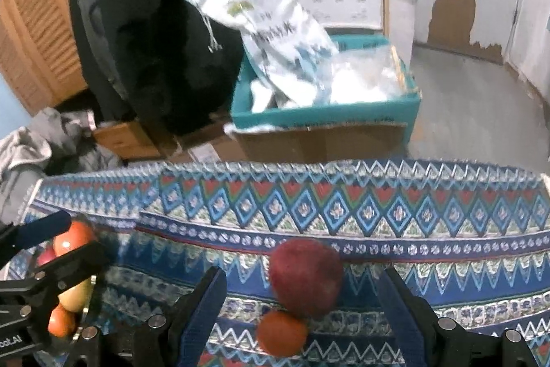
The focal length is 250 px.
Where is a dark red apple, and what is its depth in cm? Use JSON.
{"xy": [306, 270], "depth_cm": 20.0}
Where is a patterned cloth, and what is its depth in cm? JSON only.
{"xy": [470, 235], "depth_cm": 24.9}
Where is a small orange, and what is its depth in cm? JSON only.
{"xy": [281, 333], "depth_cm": 19.9}
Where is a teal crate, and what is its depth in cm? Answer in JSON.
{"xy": [401, 109], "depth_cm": 40.3}
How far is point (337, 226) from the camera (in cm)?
27.6
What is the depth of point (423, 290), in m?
0.236
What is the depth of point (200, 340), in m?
0.076
